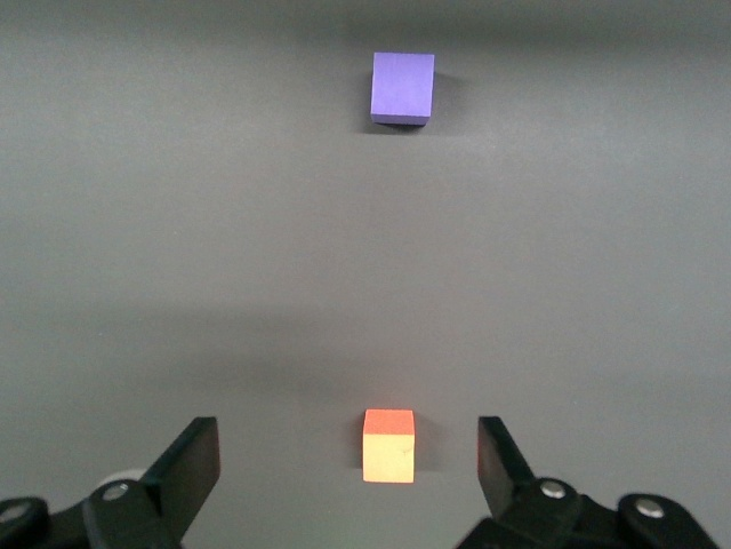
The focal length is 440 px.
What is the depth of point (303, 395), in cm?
57.1
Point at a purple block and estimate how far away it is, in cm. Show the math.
Location: (402, 74)
Opposite edges: (373, 86), (432, 90)
Apparent size = sqrt((432 - 373)^2 + (90 - 86)^2) = 59 px
Actual size ≈ 6.0 cm
Depth = focal length * actual size / apparent size = 440 * 6.0 / 59 = 44.7 cm
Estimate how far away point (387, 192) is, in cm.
51.9
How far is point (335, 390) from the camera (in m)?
0.568
